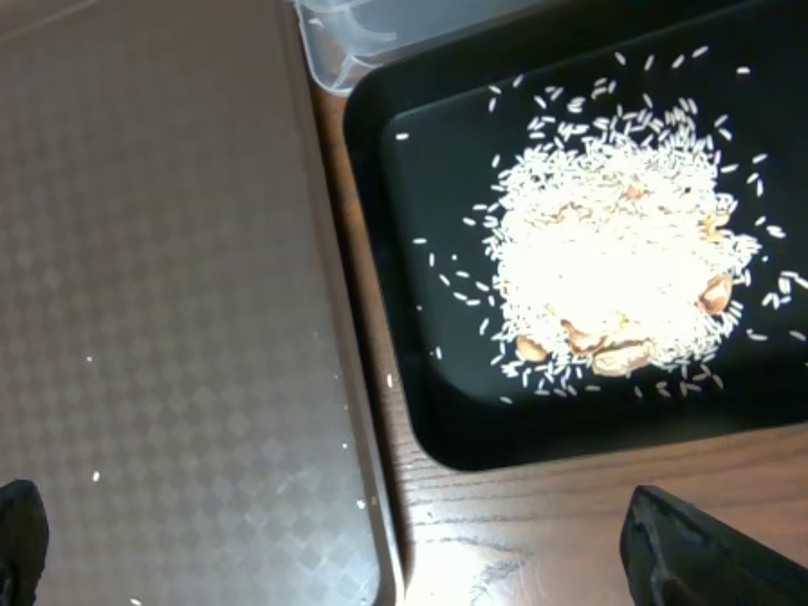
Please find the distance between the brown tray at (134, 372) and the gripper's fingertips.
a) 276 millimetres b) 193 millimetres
a
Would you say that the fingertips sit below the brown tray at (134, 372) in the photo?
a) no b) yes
b
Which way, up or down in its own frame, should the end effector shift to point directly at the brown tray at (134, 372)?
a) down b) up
a
